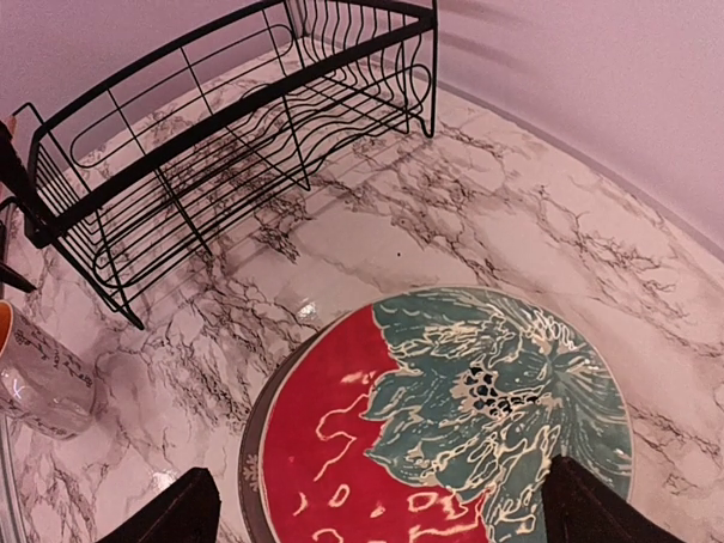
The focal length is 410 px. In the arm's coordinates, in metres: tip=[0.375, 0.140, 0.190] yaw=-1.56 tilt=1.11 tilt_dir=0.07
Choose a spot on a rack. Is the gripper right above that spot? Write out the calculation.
Rack: pixel (347, 54)
Where the gripper would land: (405, 524)
Error right in the image ≈ -0.026 m
Error up in the image ≈ 0.322 m
Image right, in the arm's axes = (cos(yaw), sin(yaw)) = (cos(-1.56), sin(-1.56)) = (0.011, -1.000)
Image up, in the arm's axes = (-sin(yaw), cos(yaw)) = (1.000, 0.011)
Move = error right * image right + error up * image up = -0.026 * (0.011, -1.000) + 0.322 * (1.000, 0.011) = (0.322, 0.030) m
New position = tip + move = (0.375, 0.140) + (0.322, 0.030) = (0.697, 0.170) m
Length of the move = sqrt(0.322^2 + 0.030^2) = 0.323 m
Lined up (within 0.02 m)? 0.323 >= 0.02, so no
